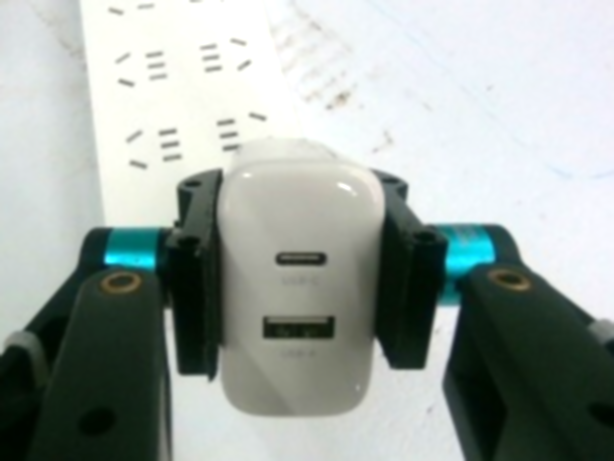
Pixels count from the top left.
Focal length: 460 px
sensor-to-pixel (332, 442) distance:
189 millimetres
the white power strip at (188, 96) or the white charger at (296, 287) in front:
the white charger
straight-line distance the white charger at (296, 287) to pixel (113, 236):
38 millimetres
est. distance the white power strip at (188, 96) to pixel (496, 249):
154 millimetres
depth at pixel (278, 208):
92 millimetres
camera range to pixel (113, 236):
87 millimetres
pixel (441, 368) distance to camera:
206 millimetres
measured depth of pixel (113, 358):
56 millimetres
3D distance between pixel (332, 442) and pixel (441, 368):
57 millimetres
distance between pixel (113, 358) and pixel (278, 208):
46 millimetres
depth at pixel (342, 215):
93 millimetres
